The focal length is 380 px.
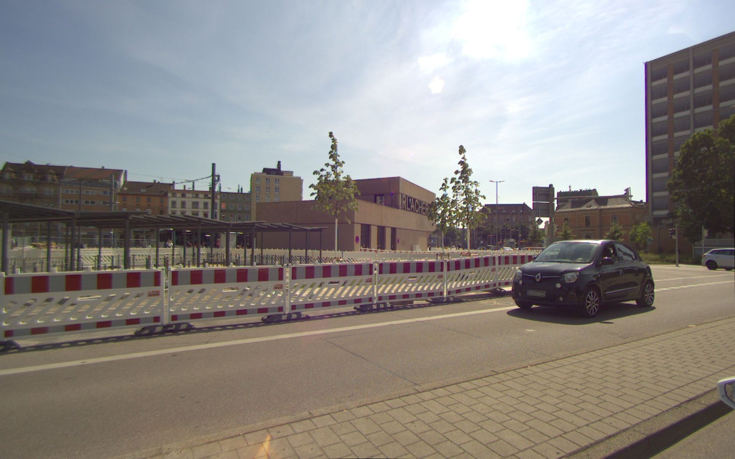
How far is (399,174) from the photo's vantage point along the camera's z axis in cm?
3576

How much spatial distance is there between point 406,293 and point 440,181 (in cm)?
1513

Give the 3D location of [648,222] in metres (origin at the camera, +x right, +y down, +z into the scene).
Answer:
(54.50, -1.89, 73.78)

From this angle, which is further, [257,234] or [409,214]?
[409,214]

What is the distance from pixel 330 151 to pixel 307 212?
545 inches

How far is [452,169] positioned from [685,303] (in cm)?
1043

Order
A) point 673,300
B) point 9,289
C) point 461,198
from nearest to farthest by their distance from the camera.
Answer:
point 9,289 < point 673,300 < point 461,198

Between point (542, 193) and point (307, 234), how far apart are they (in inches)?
748

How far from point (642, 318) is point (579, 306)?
1486 mm

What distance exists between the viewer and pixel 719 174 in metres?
45.6

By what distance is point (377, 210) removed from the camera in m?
31.1

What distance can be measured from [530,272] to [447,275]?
27.9 feet

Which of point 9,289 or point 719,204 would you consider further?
point 719,204

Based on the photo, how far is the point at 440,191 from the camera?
76.2 ft

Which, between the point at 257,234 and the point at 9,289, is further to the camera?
the point at 257,234

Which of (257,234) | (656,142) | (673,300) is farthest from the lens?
(656,142)

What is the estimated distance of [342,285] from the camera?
12.7 m

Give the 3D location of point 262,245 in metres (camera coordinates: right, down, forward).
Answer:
(-8.70, 1.03, 30.36)

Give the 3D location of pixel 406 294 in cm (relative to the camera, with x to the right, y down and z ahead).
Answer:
(90, 150, 942)

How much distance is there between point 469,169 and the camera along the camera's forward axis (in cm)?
1741

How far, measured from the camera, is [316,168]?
15.5 metres

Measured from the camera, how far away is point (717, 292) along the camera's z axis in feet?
34.6

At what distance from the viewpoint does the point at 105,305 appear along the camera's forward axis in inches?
340
